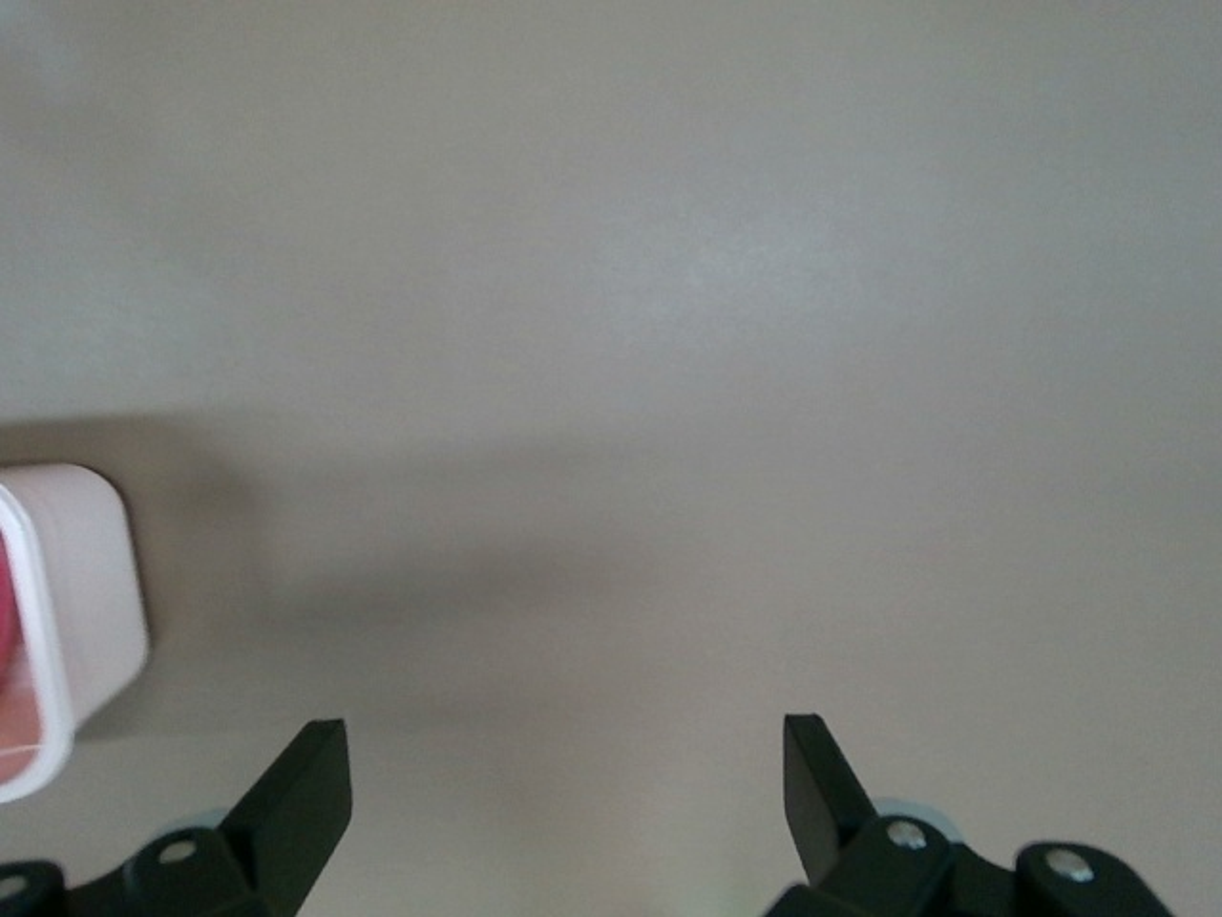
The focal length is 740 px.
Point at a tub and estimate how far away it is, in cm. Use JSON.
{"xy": [60, 612], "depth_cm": 49.2}
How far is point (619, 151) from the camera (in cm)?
56.6
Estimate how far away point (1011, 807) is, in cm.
64.7
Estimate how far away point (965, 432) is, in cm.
59.7
